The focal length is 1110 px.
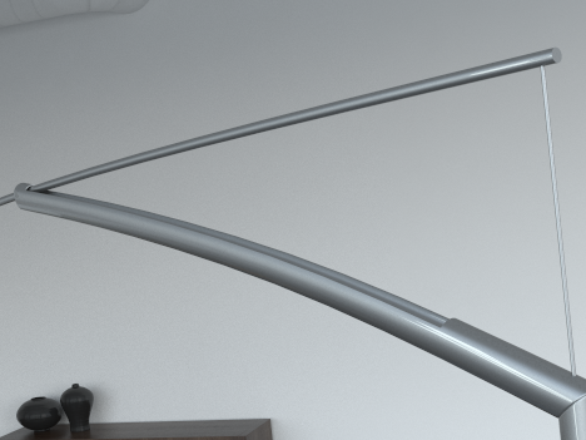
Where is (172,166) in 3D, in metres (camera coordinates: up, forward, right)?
(0.27, 5.56, -0.61)

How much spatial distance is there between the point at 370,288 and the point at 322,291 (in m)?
0.04

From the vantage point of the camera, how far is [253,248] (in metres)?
0.94

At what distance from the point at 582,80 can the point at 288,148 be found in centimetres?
135

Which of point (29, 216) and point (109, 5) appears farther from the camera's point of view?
point (29, 216)

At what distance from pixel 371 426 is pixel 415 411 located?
0.22 m

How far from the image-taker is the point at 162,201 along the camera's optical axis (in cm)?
559

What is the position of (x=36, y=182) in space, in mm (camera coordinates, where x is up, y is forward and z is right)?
(200, 5778, -1354)

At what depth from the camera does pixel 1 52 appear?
580 cm

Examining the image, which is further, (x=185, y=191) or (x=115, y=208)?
(x=185, y=191)

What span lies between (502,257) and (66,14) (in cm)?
238

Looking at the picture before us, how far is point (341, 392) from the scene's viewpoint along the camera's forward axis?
5377mm

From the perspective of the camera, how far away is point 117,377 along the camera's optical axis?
5.70m

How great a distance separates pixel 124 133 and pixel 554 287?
220 centimetres

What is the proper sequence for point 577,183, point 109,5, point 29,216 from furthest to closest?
point 29,216
point 109,5
point 577,183

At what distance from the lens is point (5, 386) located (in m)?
5.89

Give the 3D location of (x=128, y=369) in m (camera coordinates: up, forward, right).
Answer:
(-0.77, 5.68, -0.85)

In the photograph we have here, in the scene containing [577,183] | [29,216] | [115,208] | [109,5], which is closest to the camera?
[115,208]

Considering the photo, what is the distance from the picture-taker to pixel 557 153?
5.06 meters

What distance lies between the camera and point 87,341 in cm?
574

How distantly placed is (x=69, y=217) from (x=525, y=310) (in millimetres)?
4200

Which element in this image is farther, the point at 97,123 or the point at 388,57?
the point at 97,123

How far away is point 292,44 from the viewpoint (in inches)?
211
